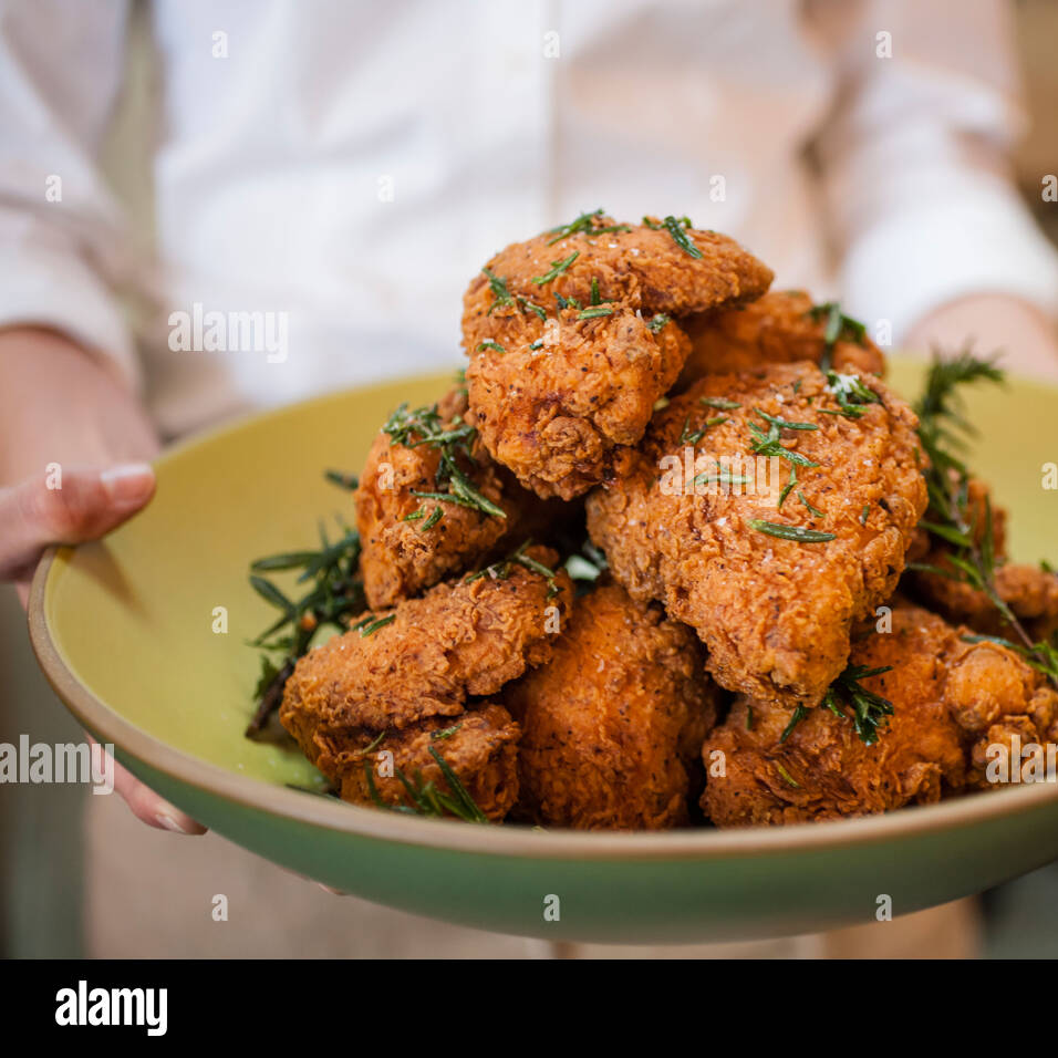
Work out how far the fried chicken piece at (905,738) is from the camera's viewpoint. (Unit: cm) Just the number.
45.0
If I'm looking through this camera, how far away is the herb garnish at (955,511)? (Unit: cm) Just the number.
49.1
